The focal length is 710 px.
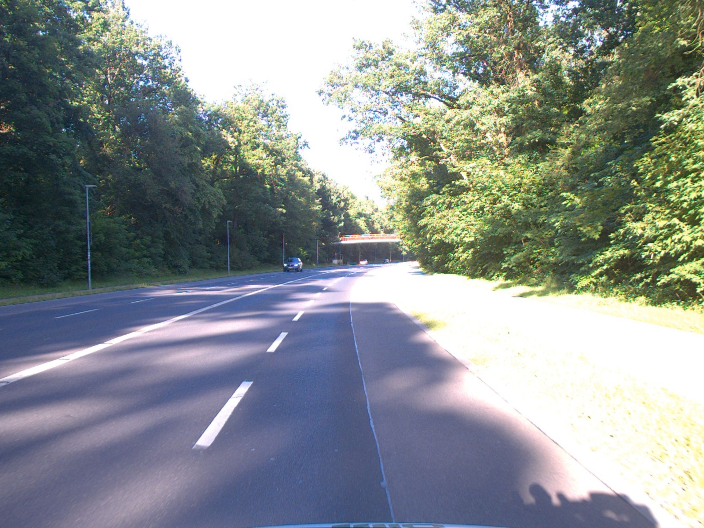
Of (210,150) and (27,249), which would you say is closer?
(27,249)

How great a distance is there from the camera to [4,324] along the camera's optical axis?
16.5 m

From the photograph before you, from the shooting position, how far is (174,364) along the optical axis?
1042 cm

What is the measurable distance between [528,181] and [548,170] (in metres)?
2.79

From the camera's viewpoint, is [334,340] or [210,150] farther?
[210,150]

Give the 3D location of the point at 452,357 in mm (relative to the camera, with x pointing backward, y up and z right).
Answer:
(-11678, -1468, 1651)

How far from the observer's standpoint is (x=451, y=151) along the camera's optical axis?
165 feet

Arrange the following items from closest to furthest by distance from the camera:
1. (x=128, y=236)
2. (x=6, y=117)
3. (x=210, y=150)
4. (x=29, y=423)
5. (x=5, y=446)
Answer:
(x=5, y=446), (x=29, y=423), (x=6, y=117), (x=128, y=236), (x=210, y=150)

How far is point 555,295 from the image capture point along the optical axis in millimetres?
25971

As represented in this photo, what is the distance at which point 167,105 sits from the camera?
206ft

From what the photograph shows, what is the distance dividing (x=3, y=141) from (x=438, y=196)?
28.0 m

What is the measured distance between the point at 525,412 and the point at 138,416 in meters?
3.99

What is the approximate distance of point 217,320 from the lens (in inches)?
704

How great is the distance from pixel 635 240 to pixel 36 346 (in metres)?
16.2

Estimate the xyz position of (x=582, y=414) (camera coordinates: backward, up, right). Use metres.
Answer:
(-7.17, -1.44, 2.32)

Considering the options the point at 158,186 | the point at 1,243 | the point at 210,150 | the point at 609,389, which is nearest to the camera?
the point at 609,389

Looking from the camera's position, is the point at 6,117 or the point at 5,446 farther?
the point at 6,117

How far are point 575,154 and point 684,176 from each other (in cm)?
1596

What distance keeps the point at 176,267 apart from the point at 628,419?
58333mm

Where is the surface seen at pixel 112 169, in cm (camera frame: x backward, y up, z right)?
(-5222, 662, -1760)

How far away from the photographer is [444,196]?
46.7 metres

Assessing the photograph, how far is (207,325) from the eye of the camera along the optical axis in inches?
650

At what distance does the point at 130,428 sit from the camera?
6.48 m
